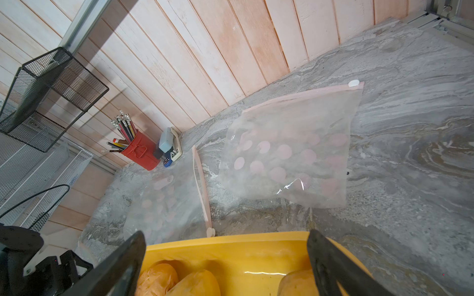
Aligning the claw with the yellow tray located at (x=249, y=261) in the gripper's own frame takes 3.0 cm right and 15.5 cm down.
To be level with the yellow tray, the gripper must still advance 8.0 cm.
